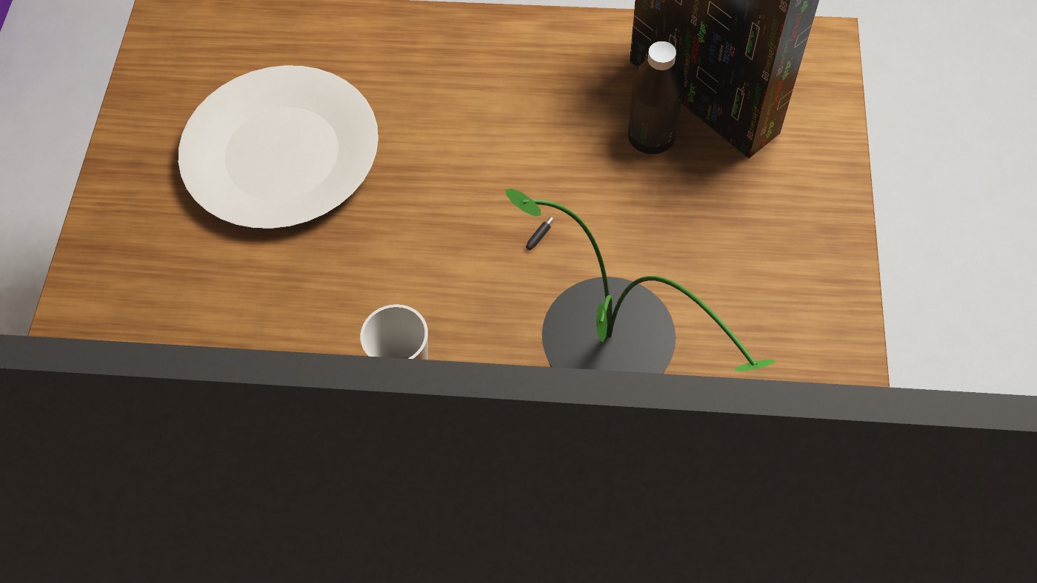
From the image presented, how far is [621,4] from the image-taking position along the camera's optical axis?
2.303 metres

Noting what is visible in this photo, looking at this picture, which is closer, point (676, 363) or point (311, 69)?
point (676, 363)

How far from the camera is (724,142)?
1.356m

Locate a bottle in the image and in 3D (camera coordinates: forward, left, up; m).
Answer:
[655,100], at (1.261, -0.155, 0.215)

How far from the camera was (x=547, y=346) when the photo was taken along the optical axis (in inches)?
43.28

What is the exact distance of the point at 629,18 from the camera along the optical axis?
145.4 centimetres

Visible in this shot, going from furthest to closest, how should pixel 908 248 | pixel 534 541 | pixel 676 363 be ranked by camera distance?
1. pixel 908 248
2. pixel 676 363
3. pixel 534 541

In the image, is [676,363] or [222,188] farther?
[222,188]

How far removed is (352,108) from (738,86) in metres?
0.466

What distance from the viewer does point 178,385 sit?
605mm

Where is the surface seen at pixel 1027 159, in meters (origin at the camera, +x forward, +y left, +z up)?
(2.092, -0.949, 0.247)

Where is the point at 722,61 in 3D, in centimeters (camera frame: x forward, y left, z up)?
(126.1, -23.0, 25.9)

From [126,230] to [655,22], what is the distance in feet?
2.194

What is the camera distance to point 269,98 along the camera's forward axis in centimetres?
139.7

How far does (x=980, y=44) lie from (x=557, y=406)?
6.383 feet

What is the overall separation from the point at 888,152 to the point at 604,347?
4.012 ft

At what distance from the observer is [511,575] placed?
90.4cm

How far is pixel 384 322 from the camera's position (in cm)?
116.2
